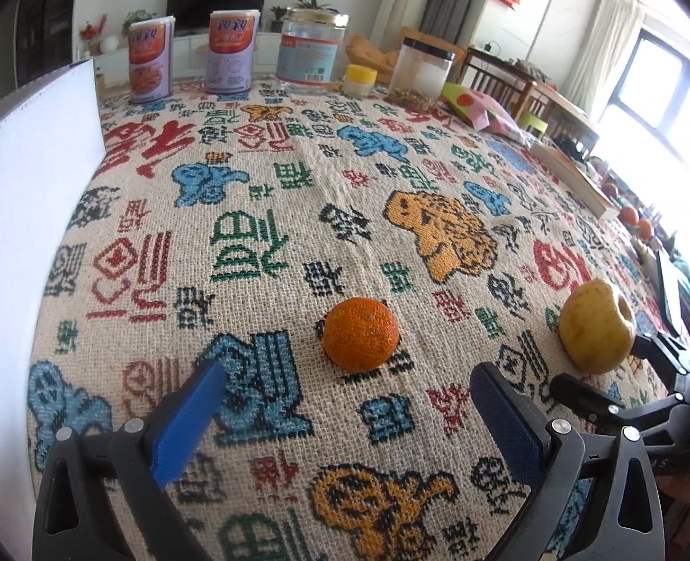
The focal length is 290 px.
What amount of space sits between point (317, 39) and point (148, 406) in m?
0.408

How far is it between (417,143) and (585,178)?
37.6cm

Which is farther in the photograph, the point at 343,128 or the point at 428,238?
the point at 343,128

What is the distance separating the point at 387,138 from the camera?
0.294m

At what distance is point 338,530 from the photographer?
82mm

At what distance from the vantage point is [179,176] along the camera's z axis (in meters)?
0.185

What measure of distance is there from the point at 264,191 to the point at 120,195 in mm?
112

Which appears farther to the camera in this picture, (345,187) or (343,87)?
(343,87)

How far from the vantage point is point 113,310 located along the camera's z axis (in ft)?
0.371

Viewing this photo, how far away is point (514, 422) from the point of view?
7.0cm

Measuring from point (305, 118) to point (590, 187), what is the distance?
0.500 metres

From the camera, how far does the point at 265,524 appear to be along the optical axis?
0.078 meters

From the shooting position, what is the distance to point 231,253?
0.152m

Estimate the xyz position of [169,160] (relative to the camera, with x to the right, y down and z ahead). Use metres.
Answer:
(-0.144, -0.098, 0.195)

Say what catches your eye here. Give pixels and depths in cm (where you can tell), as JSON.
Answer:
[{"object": "white board", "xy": [25, 212]}, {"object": "clear canister", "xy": [423, 75]}, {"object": "glass jar", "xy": [311, 47]}, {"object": "small yellow-lidded jar", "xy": [360, 78], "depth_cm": 35.5}, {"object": "small orange tangerine", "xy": [361, 334], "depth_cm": 11.4}]

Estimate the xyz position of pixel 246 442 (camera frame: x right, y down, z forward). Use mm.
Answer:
(-38, 63, 97)

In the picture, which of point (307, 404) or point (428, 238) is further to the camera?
point (428, 238)

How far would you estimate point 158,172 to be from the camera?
0.183m
